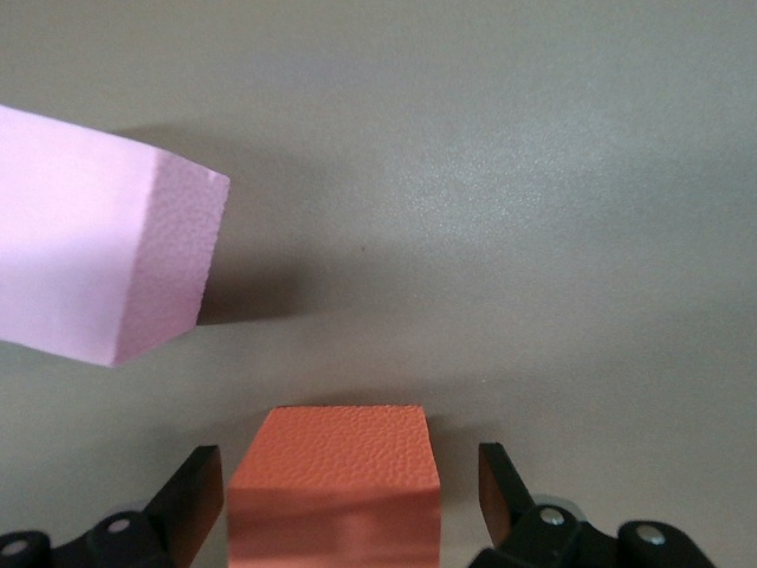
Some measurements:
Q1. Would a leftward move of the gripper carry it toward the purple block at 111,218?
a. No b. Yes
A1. b. Yes

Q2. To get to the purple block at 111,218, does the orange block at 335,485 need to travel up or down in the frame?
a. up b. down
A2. a. up

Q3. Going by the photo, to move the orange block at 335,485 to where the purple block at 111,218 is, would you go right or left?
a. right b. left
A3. b. left

